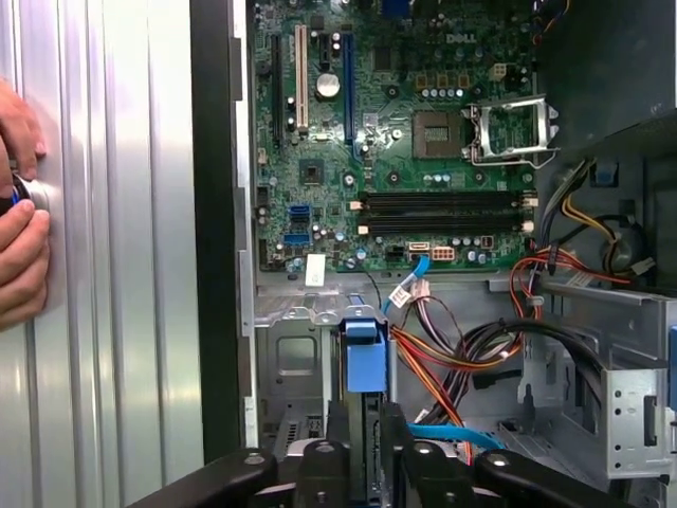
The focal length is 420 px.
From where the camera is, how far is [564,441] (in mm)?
333

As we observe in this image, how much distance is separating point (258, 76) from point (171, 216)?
0.15 m

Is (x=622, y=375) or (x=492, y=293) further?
(x=492, y=293)

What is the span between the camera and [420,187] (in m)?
0.37

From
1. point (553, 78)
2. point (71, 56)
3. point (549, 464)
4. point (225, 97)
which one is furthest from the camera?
point (71, 56)

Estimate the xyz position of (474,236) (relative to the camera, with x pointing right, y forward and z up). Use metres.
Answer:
(0.119, 0.367, 0.020)

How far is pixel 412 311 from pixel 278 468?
28.3 centimetres

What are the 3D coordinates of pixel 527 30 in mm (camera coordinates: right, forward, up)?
(166, 363, 201)

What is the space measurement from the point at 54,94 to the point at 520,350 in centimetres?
46.2

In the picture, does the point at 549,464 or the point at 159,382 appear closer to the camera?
the point at 549,464

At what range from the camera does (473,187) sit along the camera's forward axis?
36.9cm

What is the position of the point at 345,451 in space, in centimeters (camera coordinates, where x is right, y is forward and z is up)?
(0.2, 10.9, -5.0)

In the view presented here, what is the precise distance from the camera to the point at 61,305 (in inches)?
14.99

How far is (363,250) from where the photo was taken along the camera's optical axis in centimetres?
36.2

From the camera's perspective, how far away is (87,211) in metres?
0.38

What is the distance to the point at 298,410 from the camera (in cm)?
38.3

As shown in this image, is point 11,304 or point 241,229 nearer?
point 241,229

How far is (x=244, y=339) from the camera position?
8.51 inches

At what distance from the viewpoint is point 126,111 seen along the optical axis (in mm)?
377

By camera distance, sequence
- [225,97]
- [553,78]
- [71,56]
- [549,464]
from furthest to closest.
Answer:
[71,56] → [553,78] → [549,464] → [225,97]

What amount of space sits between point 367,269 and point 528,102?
0.20 metres

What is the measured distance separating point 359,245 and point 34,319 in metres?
0.30

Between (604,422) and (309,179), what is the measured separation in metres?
0.27
